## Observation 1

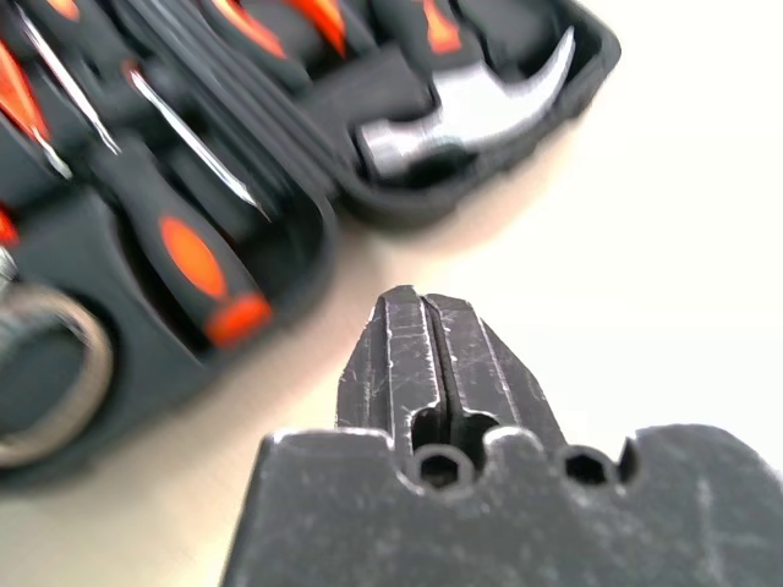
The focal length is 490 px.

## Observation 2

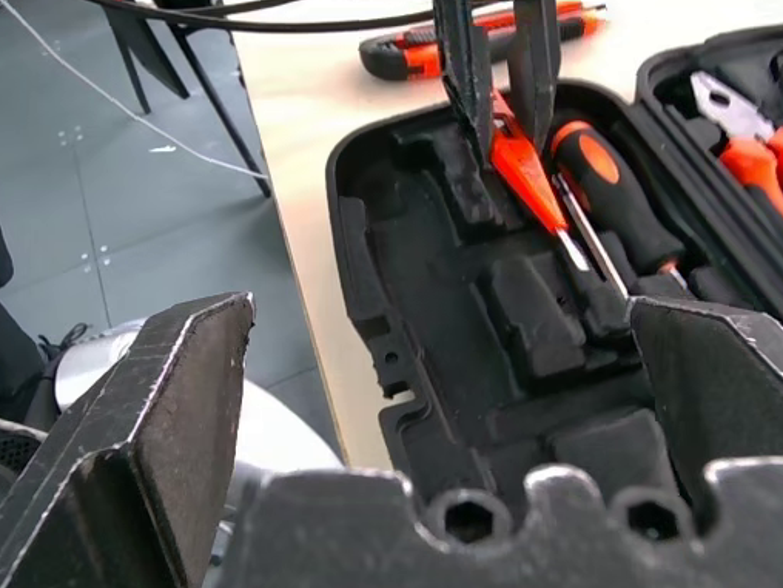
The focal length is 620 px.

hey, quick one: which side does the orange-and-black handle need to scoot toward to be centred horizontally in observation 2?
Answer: left
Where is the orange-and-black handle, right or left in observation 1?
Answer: left
